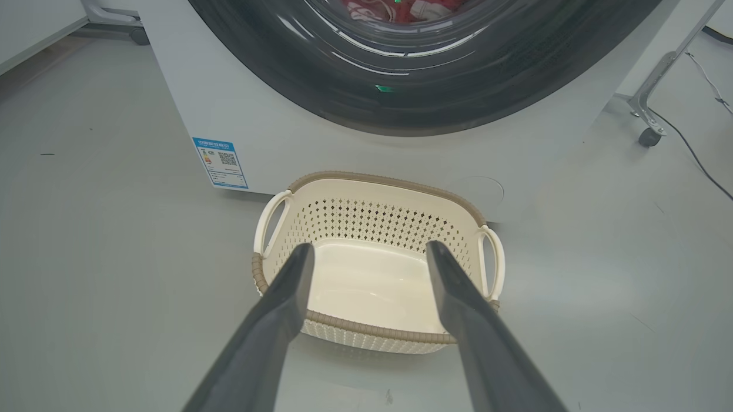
Operator: For the wheeled metal stand leg at (642, 101) and the spot at (370, 114), which is farther from the camera?
Robot: The wheeled metal stand leg at (642, 101).
Operator: Estimate how far from the lens the glossy black washing machine door at (401, 99) is. (Unit: cm)
Robot: Approximately 31.1 centimeters.
Operator: Give me the range from the camera to the spot at (181, 28). (Unit: cm)
Robot: Approximately 28.3 centimeters.
Operator: What distance is the spot at (303, 55) from the camera at, in cm?
Robot: Approximately 28.6 centimeters.
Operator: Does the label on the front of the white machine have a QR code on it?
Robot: Yes, it has one.
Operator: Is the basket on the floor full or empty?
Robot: Empty
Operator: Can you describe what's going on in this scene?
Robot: A gripper's two dark fingers point toward a cream basket with brown trim, which sits on a grey floor in front of a white washing machine. The machine has a round glossy dark door with something red visible behind it, and a blue and white label on its front. Metal legs with casters stand off to the sides, and a dark cable runs along the floor on the right.
